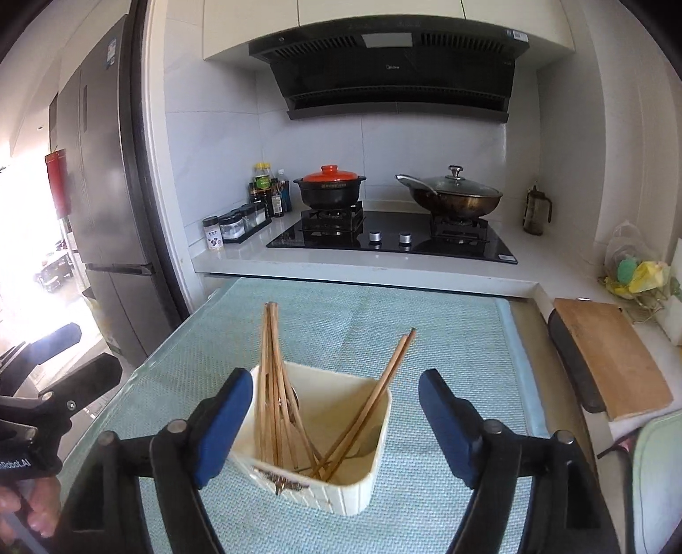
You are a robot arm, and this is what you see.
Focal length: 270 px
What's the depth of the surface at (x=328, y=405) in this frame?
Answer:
~30.1 centimeters
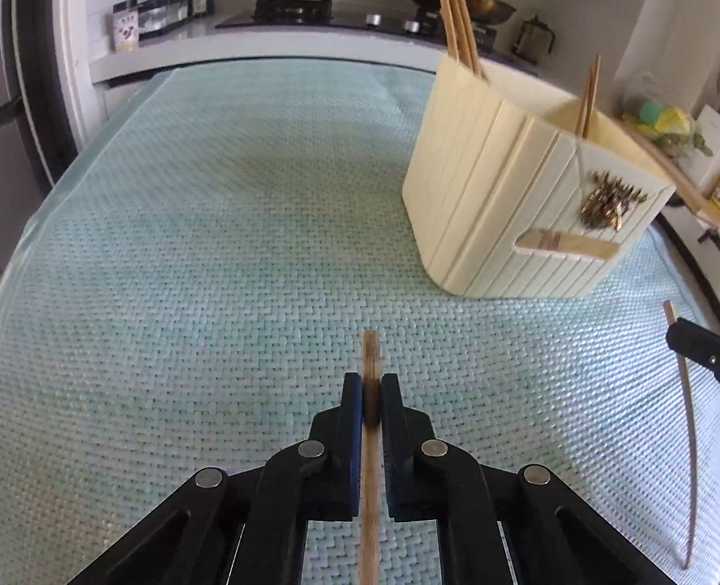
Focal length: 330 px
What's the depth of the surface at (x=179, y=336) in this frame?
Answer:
~16.5 centimeters
